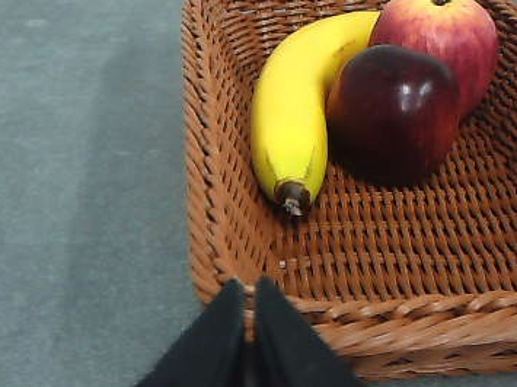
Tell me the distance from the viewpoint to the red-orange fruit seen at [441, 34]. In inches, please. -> 13.1 inches
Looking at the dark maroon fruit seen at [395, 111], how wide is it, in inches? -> 2.4 inches
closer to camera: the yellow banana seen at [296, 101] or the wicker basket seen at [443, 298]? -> The wicker basket
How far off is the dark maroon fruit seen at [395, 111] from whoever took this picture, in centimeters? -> 29.8 centimeters
